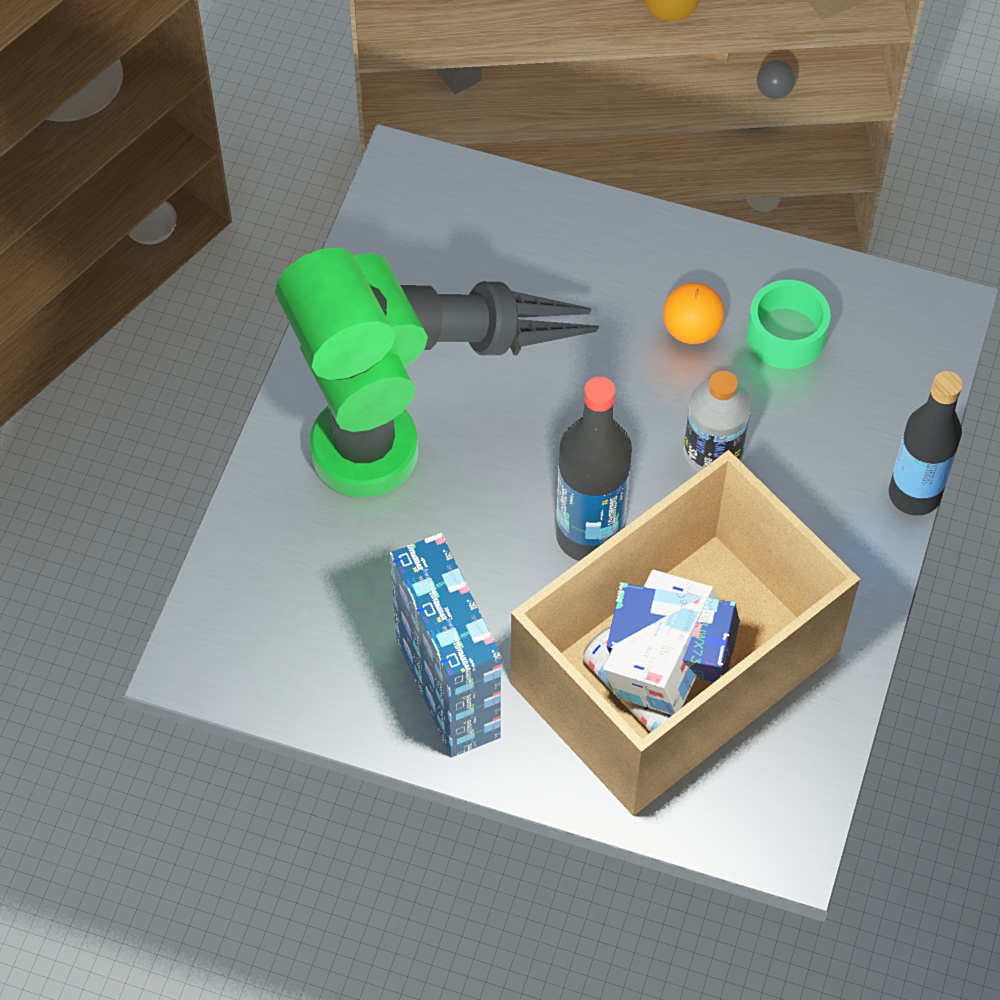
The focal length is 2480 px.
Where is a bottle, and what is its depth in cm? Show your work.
Pixel: (928, 449)
Edges: (903, 434), (956, 451)
Apparent size = sqrt((956 - 903)**2 + (451 - 434)**2) = 56 px
Actual size ~ 6.0 cm
Distance from the camera = focal length * actual size / apparent size = 2480 * 6.0 / 56 = 265.7 cm
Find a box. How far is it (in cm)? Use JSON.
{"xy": [446, 644], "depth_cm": 247.4}
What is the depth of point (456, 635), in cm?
247.9
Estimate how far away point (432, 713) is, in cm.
264.4
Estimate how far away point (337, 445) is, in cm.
276.2
